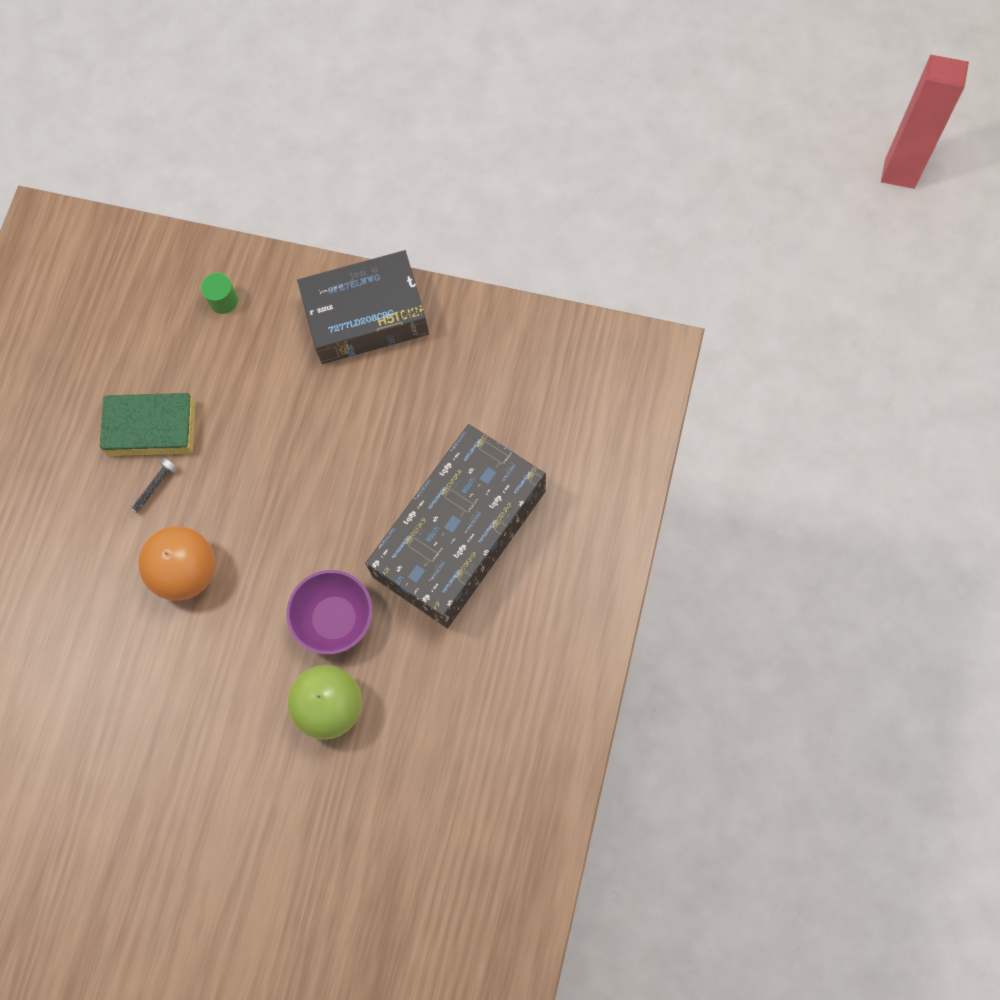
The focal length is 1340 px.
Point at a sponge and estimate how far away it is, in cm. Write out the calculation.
Pixel: (147, 424)
Edge pixels: (101, 425), (193, 423)
Size in the image = √((193 - 101)² + (425 - 423)²) = 92 px
Real size ≈ 9.6 cm
Distance from the camera = focal length × real size / size in the image = 1340 × 9.6 / 92 = 139.8 cm
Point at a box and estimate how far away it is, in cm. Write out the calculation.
Pixel: (363, 307)
Edge pixels: (308, 322), (417, 292)
Size in the image = √((417 - 308)² + (322 - 292)²) = 113 px
Real size ≈ 11.8 cm
Distance from the camera = focal length × real size / size in the image = 1340 × 11.8 / 113 = 139.9 cm
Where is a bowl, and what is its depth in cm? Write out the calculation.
Pixel: (329, 612)
Edge pixels: (287, 612), (371, 612)
Size in the image = 371 - 287 = 84 px
Real size ≈ 8.3 cm
Distance from the camera = focal length × real size / size in the image = 1340 × 8.3 / 84 = 132.4 cm
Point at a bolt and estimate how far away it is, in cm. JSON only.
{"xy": [154, 483], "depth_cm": 138.4}
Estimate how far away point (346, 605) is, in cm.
134.7
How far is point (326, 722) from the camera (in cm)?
125.9
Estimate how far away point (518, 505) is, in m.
1.31
